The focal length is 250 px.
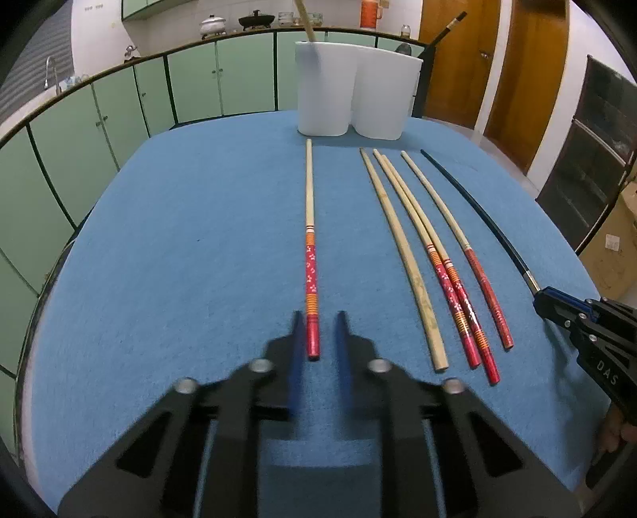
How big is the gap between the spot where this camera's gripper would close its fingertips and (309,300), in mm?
15

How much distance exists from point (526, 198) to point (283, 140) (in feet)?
1.095

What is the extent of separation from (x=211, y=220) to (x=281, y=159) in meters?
0.106

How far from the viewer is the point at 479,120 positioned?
6.571 ft

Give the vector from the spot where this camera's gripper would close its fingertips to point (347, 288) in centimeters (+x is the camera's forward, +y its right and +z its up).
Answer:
(1.2, 1.7, 1.9)

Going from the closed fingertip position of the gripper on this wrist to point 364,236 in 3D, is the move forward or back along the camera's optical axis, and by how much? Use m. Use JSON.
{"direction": "forward", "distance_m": 0.040}

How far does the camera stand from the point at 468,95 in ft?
5.950

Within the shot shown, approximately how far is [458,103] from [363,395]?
295.3 cm

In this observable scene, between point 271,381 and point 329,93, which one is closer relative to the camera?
point 271,381

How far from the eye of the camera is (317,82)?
21.8 cm

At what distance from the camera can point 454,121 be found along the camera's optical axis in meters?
2.103

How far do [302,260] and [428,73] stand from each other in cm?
206.3

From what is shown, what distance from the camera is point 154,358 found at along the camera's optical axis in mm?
106

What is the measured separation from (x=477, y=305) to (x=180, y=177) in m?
0.289

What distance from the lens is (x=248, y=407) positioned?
2.35 inches

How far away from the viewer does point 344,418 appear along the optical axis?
0.097 m

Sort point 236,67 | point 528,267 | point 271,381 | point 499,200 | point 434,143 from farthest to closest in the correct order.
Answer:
1. point 236,67
2. point 434,143
3. point 499,200
4. point 528,267
5. point 271,381

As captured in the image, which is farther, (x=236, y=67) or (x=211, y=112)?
(x=211, y=112)

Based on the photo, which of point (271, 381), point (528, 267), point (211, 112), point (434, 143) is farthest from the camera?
point (211, 112)

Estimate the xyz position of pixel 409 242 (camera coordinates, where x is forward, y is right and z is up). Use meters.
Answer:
(0.168, 0.064, 0.014)

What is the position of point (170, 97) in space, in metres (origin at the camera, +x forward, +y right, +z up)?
(1.436, -1.268, 1.395)

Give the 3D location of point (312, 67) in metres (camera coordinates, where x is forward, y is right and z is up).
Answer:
(0.202, -0.008, 0.209)

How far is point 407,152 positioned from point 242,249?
0.231 metres

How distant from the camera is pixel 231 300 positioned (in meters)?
0.134

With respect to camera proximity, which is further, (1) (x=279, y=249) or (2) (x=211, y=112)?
(2) (x=211, y=112)

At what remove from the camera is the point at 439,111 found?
2.039m

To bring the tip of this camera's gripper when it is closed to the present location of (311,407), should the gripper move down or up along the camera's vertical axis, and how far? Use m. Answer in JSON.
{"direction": "down", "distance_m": 0.033}
